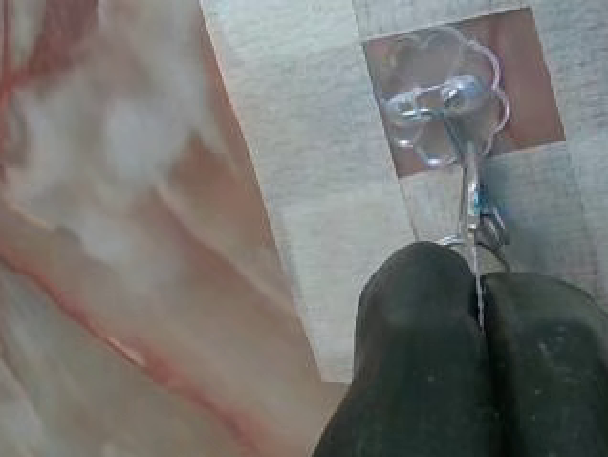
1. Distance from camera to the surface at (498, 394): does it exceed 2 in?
yes
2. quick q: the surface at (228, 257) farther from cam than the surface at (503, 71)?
yes
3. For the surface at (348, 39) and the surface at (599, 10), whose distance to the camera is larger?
the surface at (348, 39)
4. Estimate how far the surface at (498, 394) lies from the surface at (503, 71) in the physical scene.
2.6 in
